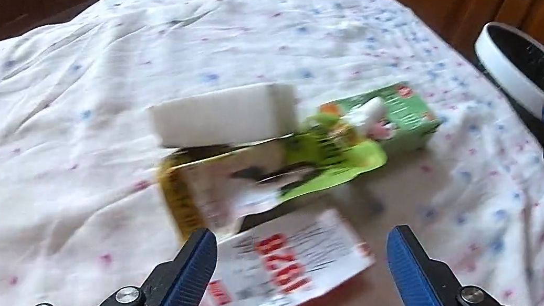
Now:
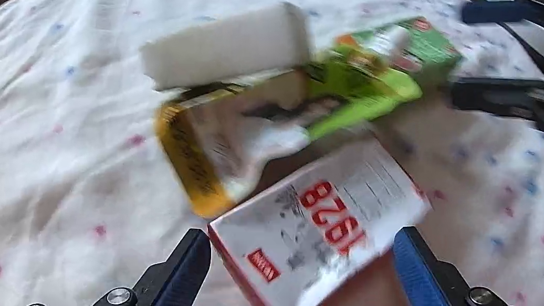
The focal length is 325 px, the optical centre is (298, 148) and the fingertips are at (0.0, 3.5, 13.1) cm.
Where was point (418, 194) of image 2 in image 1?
[364, 253]
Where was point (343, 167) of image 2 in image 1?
[299, 226]
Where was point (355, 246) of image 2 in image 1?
[297, 289]
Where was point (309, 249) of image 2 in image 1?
[257, 287]
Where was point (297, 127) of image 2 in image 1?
[273, 190]
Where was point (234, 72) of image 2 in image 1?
[224, 139]
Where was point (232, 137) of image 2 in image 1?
[220, 194]
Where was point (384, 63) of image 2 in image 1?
[358, 133]
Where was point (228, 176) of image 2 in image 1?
[214, 226]
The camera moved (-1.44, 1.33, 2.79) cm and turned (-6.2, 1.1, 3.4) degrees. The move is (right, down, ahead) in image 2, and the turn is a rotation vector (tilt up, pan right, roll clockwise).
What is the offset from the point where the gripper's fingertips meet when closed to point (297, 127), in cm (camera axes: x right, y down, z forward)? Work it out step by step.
Same point in image 1: (273, 190)
Lens distortion: small
With the camera's turn undone = (273, 190) rotated by (6.2, -1.1, -3.4) degrees = (268, 156)
Shift in x = 268 - 297 = -29 px
Pixels from centre = 268 - 298 = -30 px
Depth = (focal length × move right - pixels from centre × move ahead) / shift = (325 × (-1.44) - (-30) × 2.79) / (-29) = (-468 - (-83.7)) / (-29) = -384.3 / (-29) = 13.3 cm
Right of the camera = (x - centre x) × depth / focal length = (297 - 298) × 13.3 / 325 = 0.0 cm
Down from the camera = (y - centre y) × depth / focal length = (127 - 148) × 13.3 / 325 = -0.9 cm
Offset = (right, down, depth) - fingertips = (0.0, -0.9, 13.3) - (0.0, 3.5, 13.1) = (0.0, -4.4, 0.2) cm
Between the fingers? no
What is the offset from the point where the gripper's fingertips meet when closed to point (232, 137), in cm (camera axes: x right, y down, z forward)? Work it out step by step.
Same point in image 1: (220, 194)
Lens distortion: too large to triangulate
Depth by eye ≈ 13.8 cm
Right of the camera = (x - centre x) × depth / focal length = (232 - 298) × 13.8 / 325 = -2.8 cm
Down from the camera = (y - centre y) × depth / focal length = (137 - 148) × 13.8 / 325 = -0.5 cm
Offset = (right, down, depth) - fingertips = (-2.8, -0.5, 13.8) - (0.0, 3.5, 13.1) = (-2.8, -4.0, 0.7) cm
Between the fingers? no
